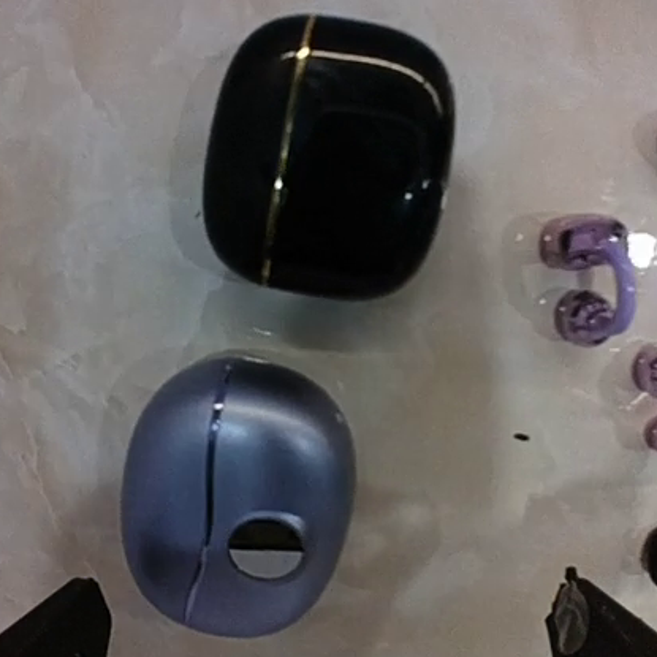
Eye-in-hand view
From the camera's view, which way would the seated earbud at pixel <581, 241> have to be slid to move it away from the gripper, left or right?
Right
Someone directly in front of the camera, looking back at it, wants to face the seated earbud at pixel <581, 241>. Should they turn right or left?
Left
